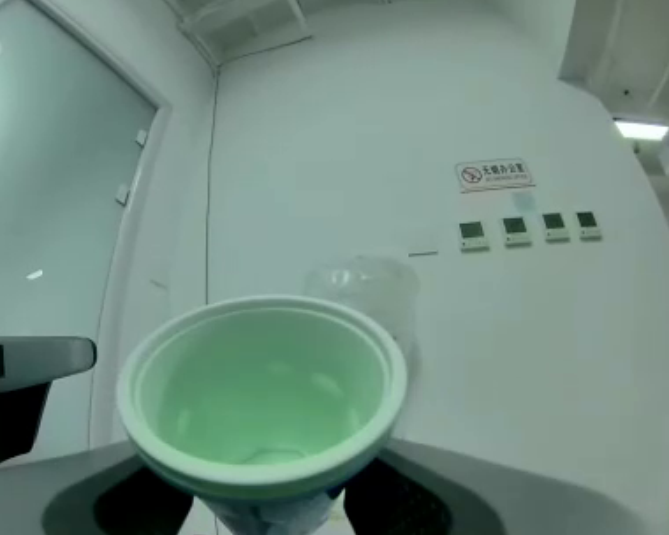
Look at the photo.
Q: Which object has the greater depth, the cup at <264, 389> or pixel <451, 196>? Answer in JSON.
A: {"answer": "pixel <451, 196>"}
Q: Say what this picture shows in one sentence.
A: A gripper holds a light green cup in front of a white wall that has a sign and several small panels on it.
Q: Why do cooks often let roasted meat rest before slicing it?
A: Resting helps the meat keep more of its juices when it is cut.
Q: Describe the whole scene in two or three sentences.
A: A pale green cup with a wide rim is held up close to the camera, with dark and grey gripper parts around it. Behind it is a plain white wall with a no-smoking sign and a row of four small control panels. A frosted glass panel in a white frame stands on the left, and a lit ceiling light shows at the upper right.
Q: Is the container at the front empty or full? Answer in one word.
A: Empty
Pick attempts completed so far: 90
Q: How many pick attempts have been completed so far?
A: 90 pick attempts have been completed so far.
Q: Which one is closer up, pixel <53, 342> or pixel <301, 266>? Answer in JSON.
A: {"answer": "pixel <53, 342>"}
